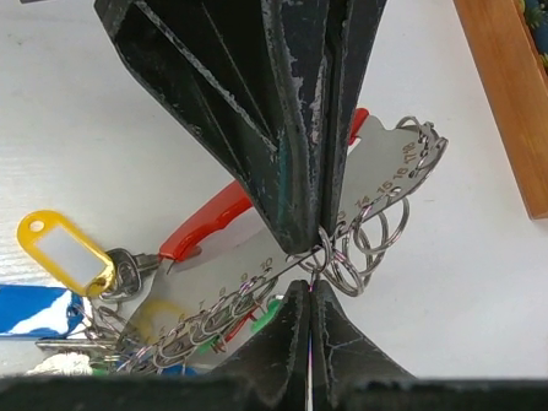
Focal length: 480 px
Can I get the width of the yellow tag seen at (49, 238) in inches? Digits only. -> 1
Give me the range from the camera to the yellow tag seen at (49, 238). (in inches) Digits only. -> 8
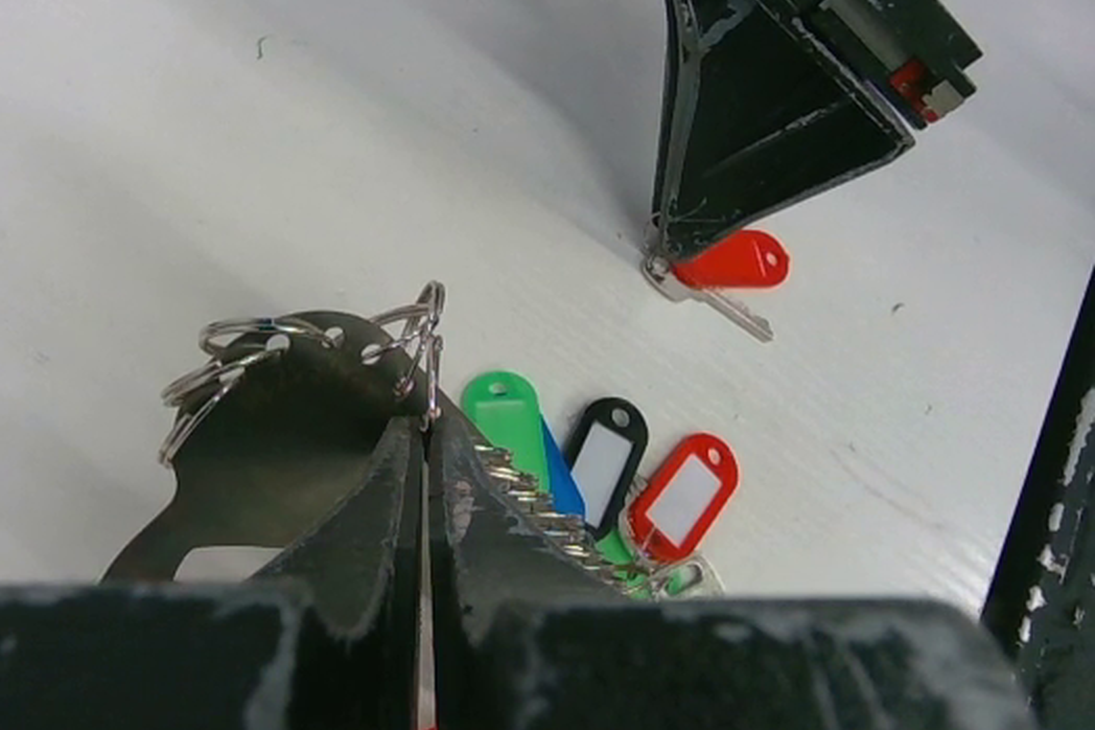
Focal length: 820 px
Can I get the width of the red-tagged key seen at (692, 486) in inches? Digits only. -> 1
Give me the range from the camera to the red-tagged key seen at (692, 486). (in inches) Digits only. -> 10
